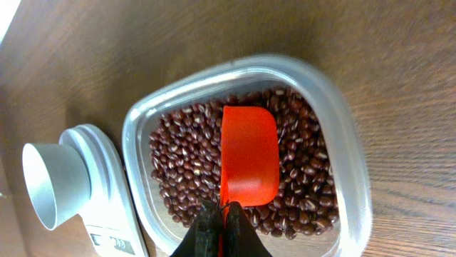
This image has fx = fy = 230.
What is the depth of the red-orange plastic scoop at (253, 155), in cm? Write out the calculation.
True size ≈ 3.0 cm
Edges: (221, 155), (278, 156)
Size in pixels = √((278 - 221)² + (156 - 155)²) = 57 px
Depth = focal length × true size / size in pixels = 230 × 3.0 / 57 = 12.1 cm
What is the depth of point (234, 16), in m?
0.191
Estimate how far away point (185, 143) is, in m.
0.171
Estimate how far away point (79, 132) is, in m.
0.323
